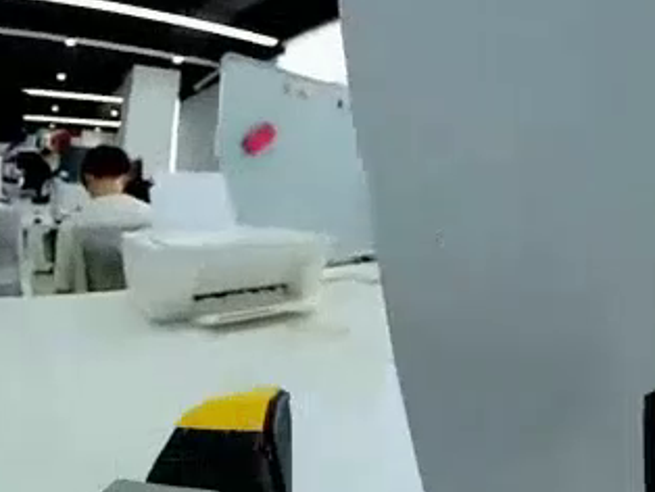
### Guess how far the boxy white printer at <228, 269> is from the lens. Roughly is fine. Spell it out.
eighty-seven centimetres

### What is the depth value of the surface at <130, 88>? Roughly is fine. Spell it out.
five hundred twenty-one centimetres

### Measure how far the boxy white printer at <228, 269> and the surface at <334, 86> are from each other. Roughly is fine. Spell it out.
eighty-five centimetres

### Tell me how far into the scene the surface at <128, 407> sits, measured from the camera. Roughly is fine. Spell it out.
forty-six centimetres

